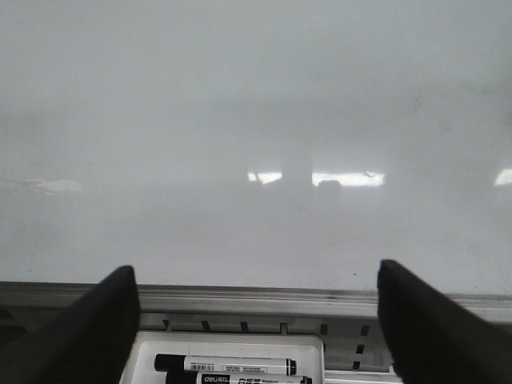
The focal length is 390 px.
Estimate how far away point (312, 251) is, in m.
0.272
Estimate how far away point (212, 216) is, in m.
0.276
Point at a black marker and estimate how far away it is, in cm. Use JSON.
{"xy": [177, 363], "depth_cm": 40.0}
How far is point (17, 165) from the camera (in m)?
0.288
